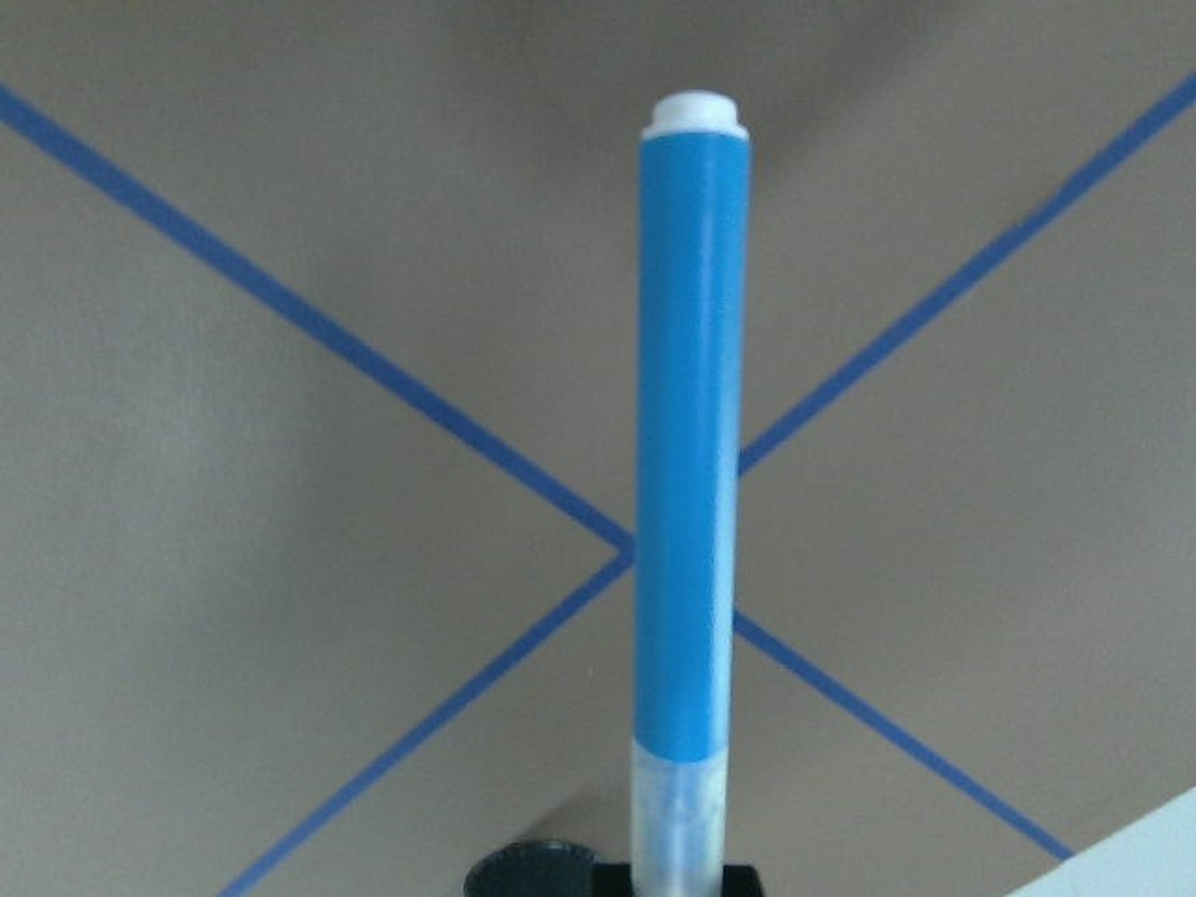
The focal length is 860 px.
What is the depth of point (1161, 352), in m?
0.35
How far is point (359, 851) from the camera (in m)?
0.45
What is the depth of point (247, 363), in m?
0.31
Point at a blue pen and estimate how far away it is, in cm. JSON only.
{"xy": [696, 150], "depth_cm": 10.9}
